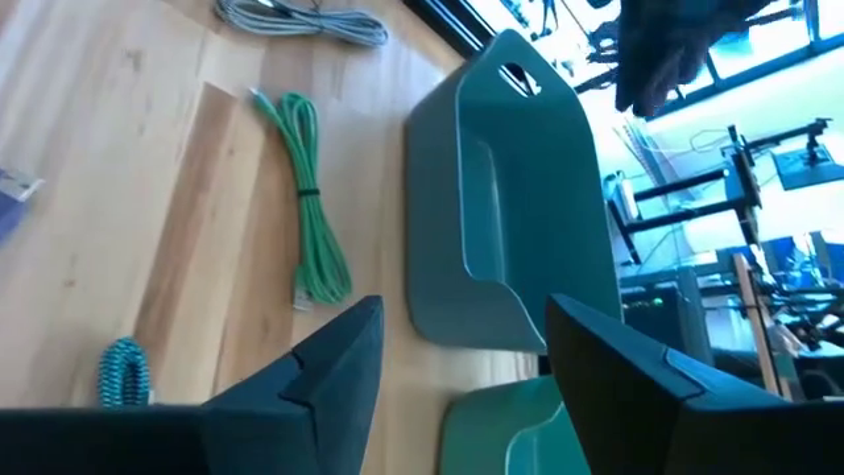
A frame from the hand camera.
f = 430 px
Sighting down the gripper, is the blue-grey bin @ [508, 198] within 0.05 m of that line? no
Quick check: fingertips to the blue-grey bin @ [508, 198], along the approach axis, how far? 0.396 m
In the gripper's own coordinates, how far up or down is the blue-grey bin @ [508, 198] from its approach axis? 0.078 m down
